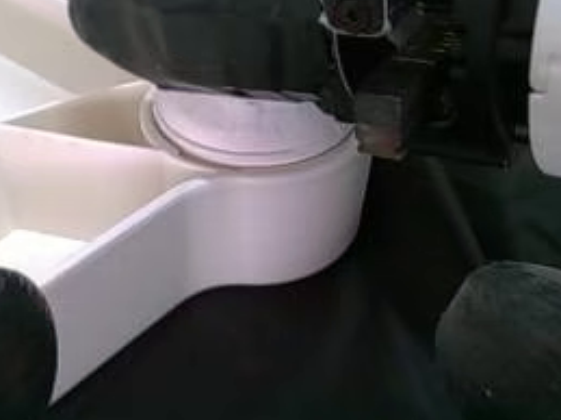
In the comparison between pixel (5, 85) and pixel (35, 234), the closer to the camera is pixel (35, 234).
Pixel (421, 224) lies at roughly 21.0 cm from the camera.
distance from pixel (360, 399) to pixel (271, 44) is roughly 7.1 cm
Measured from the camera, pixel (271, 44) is 14.4 cm away.
